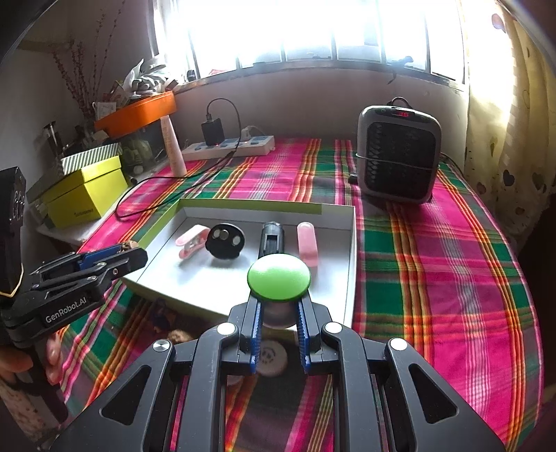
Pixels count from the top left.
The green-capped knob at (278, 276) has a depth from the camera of 10.9 cm.
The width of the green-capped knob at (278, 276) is 3.3 cm.
